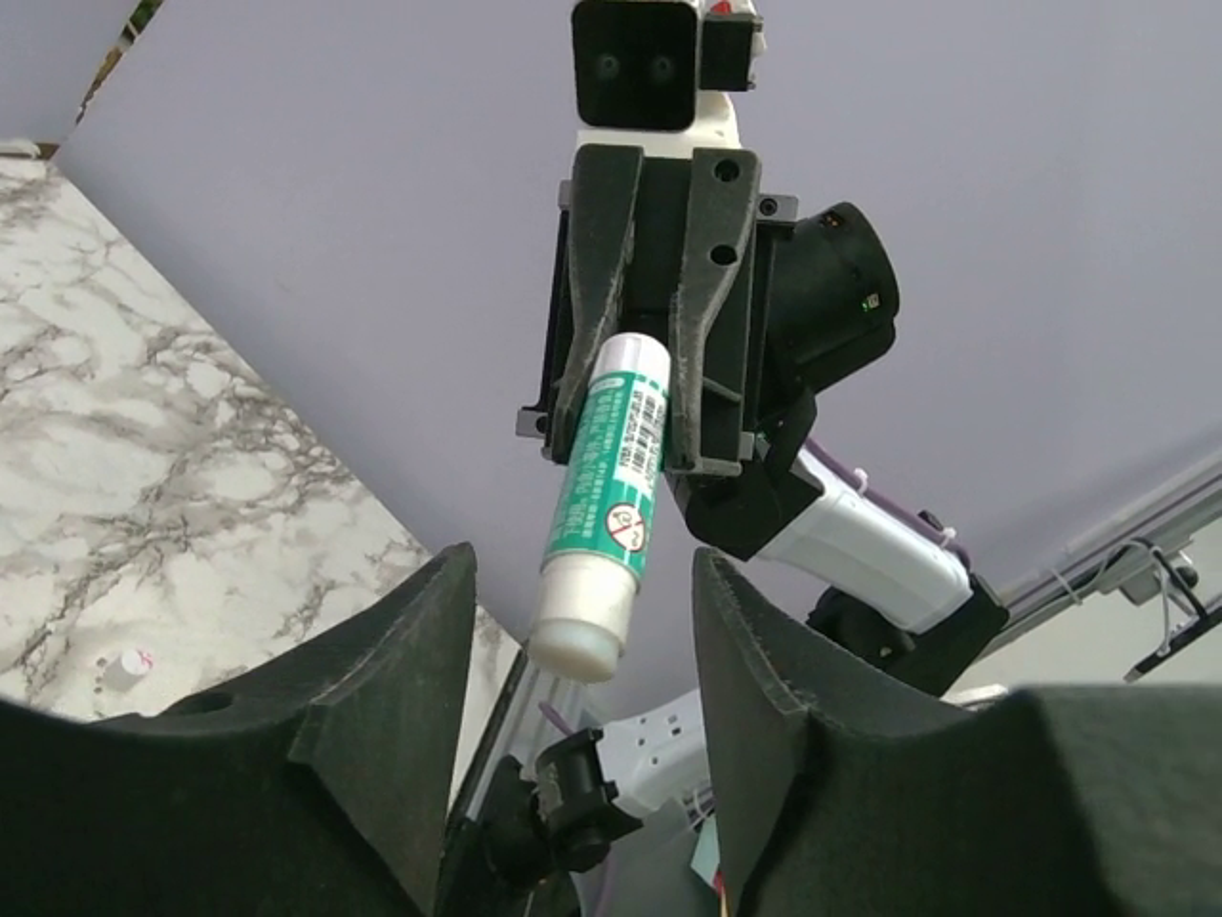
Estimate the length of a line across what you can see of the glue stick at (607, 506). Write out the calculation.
True size ≈ 1.9 cm
Endpoints: (560, 494), (652, 518)
Size in the image = √((652 − 560)² + (518 − 494)²) = 95 px
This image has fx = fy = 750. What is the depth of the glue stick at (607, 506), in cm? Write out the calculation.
Distance = focal length × true size / size in the image = 750 × 1.9 / 95 = 15.0 cm
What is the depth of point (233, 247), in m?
0.807
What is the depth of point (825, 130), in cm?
70.0
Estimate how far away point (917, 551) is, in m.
0.446
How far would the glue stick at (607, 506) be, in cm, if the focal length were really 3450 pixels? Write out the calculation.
Distance = focal length × true size / size in the image = 3450 × 1.9 / 95 = 69.0 cm
